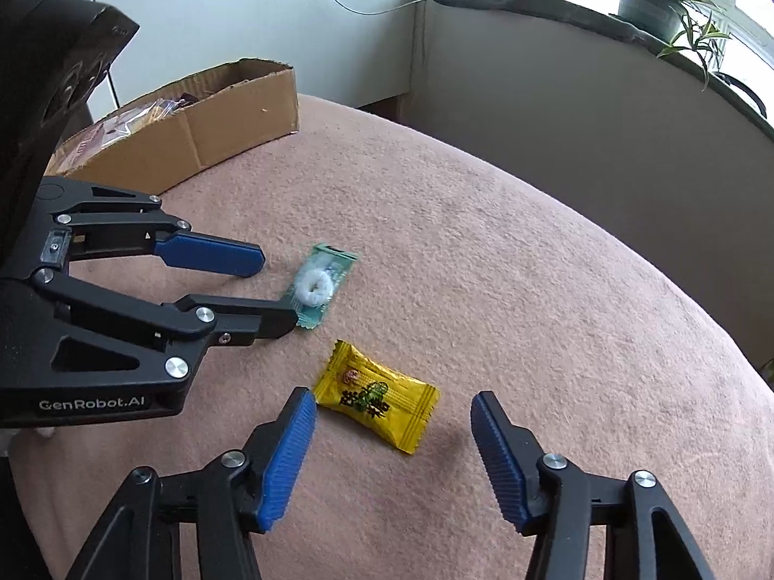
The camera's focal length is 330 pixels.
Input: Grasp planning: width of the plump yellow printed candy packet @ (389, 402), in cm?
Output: 2.4 centimeters.
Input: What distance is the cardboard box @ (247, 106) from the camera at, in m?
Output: 0.208 meters.
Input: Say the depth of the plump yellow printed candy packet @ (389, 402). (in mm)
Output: 122 millimeters.
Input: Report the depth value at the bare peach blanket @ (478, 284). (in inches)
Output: 6.5 inches.
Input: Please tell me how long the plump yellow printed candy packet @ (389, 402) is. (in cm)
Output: 4.6 centimeters.
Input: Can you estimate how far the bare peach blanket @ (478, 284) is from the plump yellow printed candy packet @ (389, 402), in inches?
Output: 3.2 inches.
